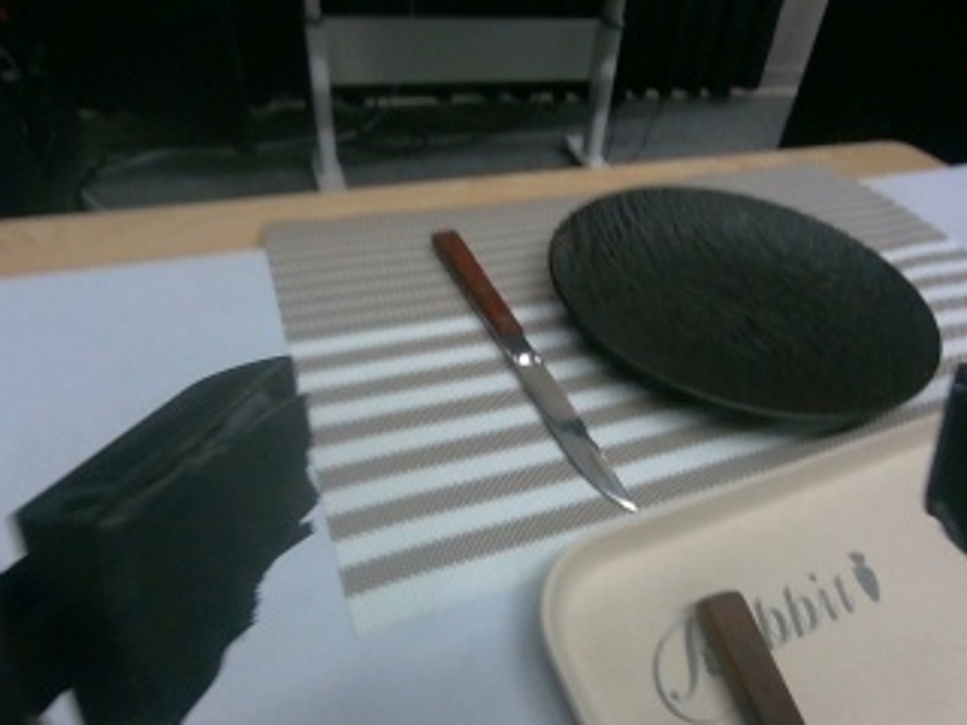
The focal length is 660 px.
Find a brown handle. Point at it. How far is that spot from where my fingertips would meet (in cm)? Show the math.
Where the fingertips would meet: pixel (612, 407), depth ≈ 11.4 cm
Brown handle: pixel (735, 641), depth ≈ 21.3 cm
Ahead = object depth − fingertip depth = 21.3 − 11.4 = 9.9 cm
Right of the fingertips ≈ 4.9 cm
Down from the fingertips ≈ 8.3 cm
Straight-line distance = √(ahead² + right² + down²) = √(9.9² + 4.9² + 8.3²) = 13.8 cm
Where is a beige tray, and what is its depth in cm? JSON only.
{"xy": [905, 647], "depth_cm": 22.4}
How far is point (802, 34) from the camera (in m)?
2.546
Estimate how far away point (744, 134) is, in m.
2.297
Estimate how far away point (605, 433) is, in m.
0.286
